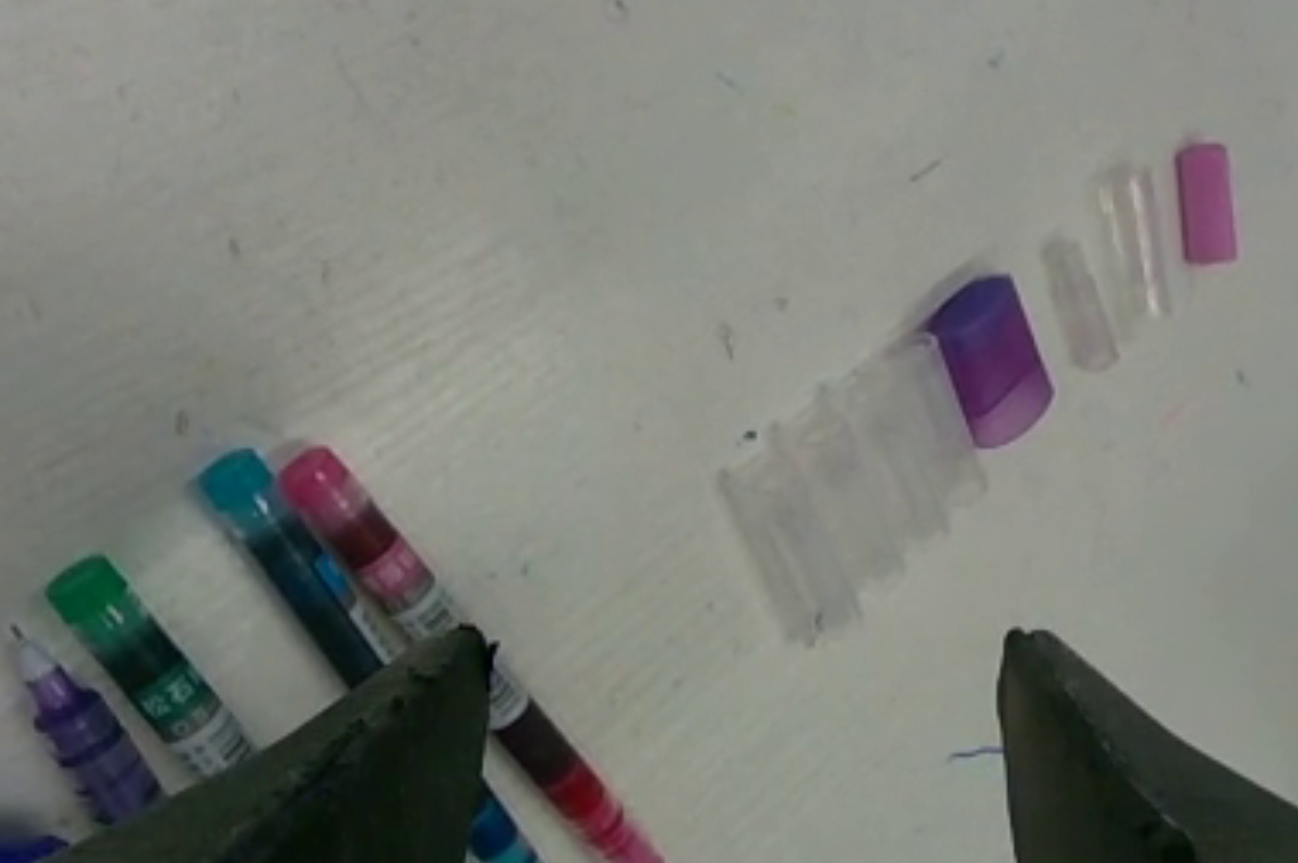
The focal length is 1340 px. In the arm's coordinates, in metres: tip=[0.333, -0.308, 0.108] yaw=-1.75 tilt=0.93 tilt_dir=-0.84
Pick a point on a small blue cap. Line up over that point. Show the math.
Small blue cap: pixel (241, 488)
Where the gripper would land: (411, 504)
Gap right in the image ≈ -0.028 m
Gap up in the image ≈ 0.007 m
Image right, in the arm's axes = (cos(yaw), sin(yaw)) = (cos(-1.75), sin(-1.75)) = (-0.178, -0.984)
Image up, in the arm's axes = (-sin(yaw), cos(yaw)) = (0.984, -0.178)
Move = gap right × image right + gap up × image up = -0.028 × (-0.178, -0.984) + 0.007 × (0.984, -0.178) = (0.012, 0.026) m
New position = tip + move = (0.333, -0.308) + (0.012, 0.026) = (0.345, -0.282) m
Distance to move = √(0.012² + 0.026²) = 0.029 m
Already lined up (within 0.02 m)? 0.029 ≥ 0.02, so no
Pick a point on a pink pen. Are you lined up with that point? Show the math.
Pink pen: pixel (323, 488)
Where the gripper would land: (411, 504)
Gap right in the image ≈ -0.016 m
Gap up in the image ≈ 0.006 m
Image right, in the arm's axes = (cos(yaw), sin(yaw)) = (cos(-1.75), sin(-1.75)) = (-0.178, -0.984)
Image up, in the arm's axes = (-sin(yaw), cos(yaw)) = (0.984, -0.178)
Move = gap right × image right + gap up × image up = -0.016 × (-0.178, -0.984) + 0.006 × (0.984, -0.178) = (0.009, 0.015) m
New position = tip + move = (0.333, -0.308) + (0.009, 0.015) = (0.342, -0.293) m
Distance to move = √(0.009² + 0.015²) = 0.017 m
Lined up (within 0.02 m)? 0.017 < 0.02, so yes
